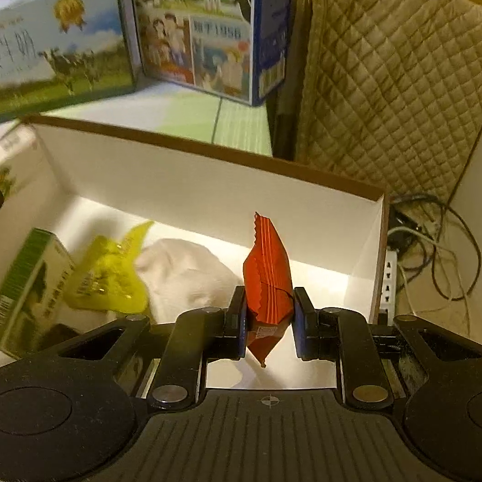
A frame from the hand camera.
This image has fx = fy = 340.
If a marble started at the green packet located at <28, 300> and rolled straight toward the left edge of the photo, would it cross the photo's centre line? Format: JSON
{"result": "no"}
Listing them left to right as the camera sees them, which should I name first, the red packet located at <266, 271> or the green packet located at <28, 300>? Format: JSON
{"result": "the green packet"}
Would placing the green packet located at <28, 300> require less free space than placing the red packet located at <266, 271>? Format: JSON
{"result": "no"}
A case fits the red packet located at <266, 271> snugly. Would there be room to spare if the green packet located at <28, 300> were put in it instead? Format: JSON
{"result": "no"}
